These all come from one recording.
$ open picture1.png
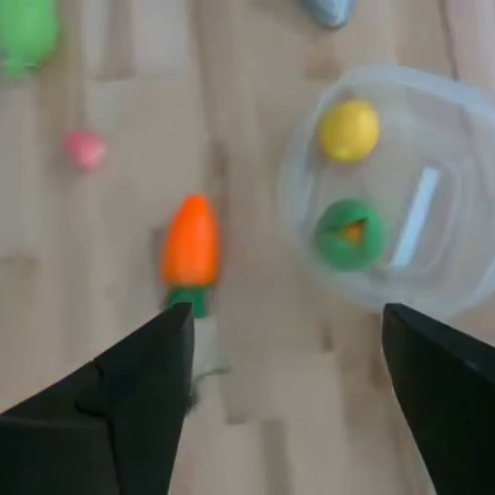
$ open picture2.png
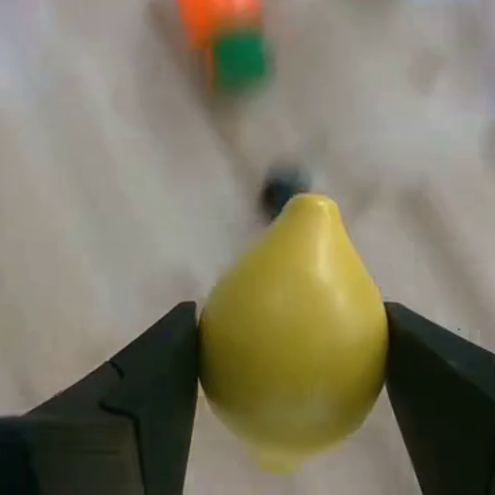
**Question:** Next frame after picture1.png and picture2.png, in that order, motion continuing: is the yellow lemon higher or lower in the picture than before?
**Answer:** Lower.

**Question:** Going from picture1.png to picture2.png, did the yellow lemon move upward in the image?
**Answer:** No.

